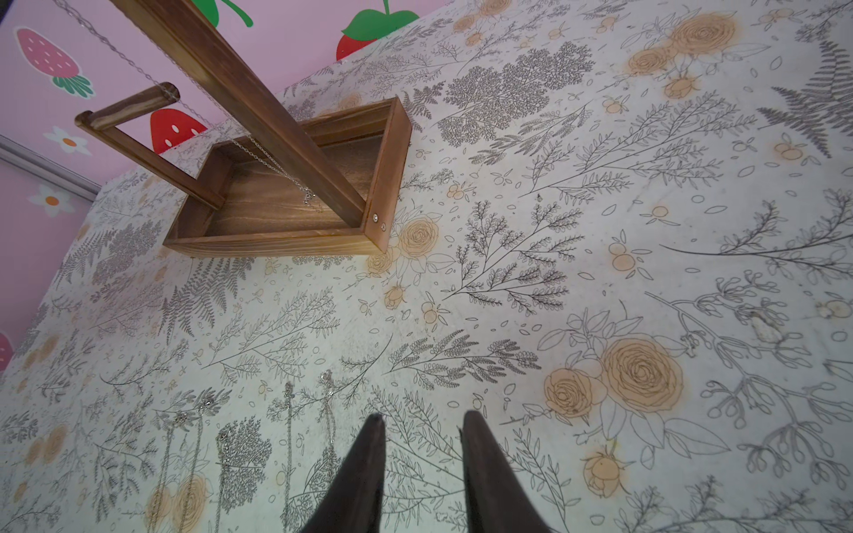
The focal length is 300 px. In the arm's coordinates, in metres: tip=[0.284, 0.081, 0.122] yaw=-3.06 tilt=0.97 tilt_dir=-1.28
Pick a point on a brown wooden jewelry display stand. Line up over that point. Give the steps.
Brown wooden jewelry display stand: pixel (244, 215)
Where the gripper would land: (472, 429)
Error right in the picture ≈ -0.247 m
Error up in the picture ≈ 0.201 m
Picture right, in the arm's axes = (cos(yaw), sin(yaw)) = (cos(-3.06), sin(-3.06)) = (-0.997, -0.082)
Picture up, in the arm's axes = (-sin(yaw), cos(yaw)) = (0.082, -0.997)
Move = error right × picture right + error up × picture up = -0.247 × (-0.997, -0.082) + 0.201 × (0.082, -0.997) = (0.263, -0.180) m
Target = tip + move = (0.284, 0.081) + (0.263, -0.180) = (0.547, -0.099) m
Length of the move = √(0.263² + (-0.180)²) = 0.319 m
Lined up already (within 0.02 m)? 0.319 ≥ 0.02, so no
